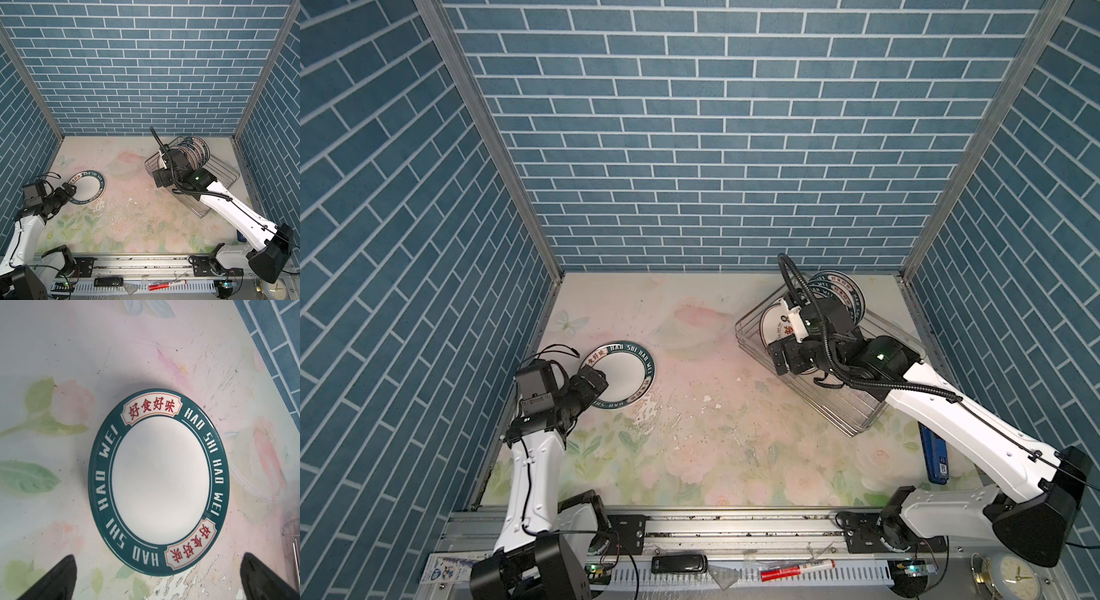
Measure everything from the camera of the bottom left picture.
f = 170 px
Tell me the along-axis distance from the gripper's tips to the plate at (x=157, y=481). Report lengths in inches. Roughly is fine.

5

